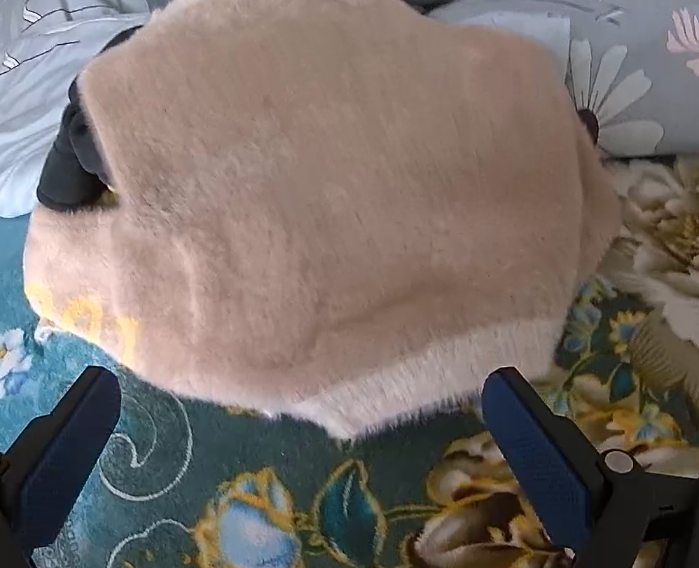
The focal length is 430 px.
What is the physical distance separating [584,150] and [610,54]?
0.468ft

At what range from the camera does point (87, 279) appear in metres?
0.287

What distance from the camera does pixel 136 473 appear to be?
0.236 meters

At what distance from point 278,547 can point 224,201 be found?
20.5 centimetres

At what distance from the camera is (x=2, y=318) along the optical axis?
1.161 ft

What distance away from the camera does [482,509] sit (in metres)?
0.192

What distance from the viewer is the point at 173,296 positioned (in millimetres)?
254

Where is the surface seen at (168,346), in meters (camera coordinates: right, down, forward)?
(-0.111, 0.040, 0.248)

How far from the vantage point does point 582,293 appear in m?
0.250

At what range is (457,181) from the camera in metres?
0.235

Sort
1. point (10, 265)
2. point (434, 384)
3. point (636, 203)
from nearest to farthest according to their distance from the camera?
point (434, 384), point (636, 203), point (10, 265)

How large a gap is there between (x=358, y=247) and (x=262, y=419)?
0.117 m

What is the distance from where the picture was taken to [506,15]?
299mm

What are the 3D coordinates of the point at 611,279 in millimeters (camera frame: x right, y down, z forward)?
(176, 1, 249)

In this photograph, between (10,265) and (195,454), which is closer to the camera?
(195,454)

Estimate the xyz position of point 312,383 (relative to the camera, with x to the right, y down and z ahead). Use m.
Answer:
(-0.018, 0.050, 0.212)

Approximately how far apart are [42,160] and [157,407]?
400mm

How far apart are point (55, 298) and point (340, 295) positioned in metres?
0.251

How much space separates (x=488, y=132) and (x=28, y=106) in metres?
0.741

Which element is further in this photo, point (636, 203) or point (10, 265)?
point (10, 265)

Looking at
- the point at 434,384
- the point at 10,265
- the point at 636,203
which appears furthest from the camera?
the point at 10,265

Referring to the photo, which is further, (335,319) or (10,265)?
(10,265)

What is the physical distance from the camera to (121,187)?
0.231 meters
